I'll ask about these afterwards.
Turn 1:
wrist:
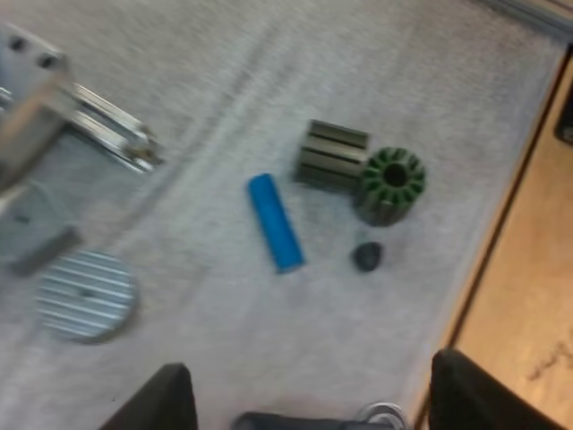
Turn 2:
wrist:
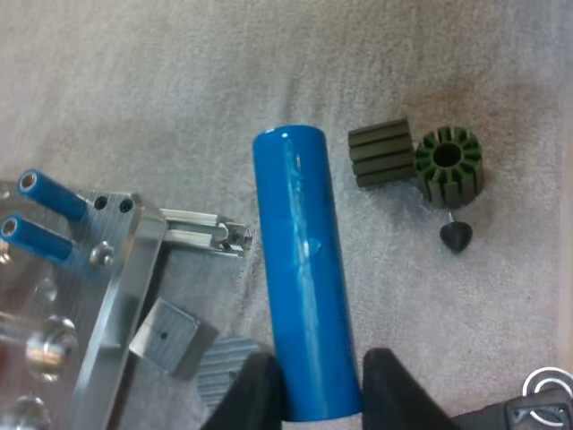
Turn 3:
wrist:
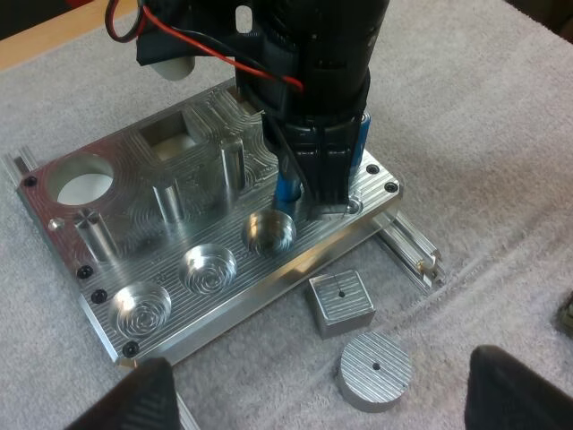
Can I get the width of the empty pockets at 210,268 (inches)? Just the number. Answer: 1.6
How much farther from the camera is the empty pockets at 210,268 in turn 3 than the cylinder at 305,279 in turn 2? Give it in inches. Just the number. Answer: 11.2
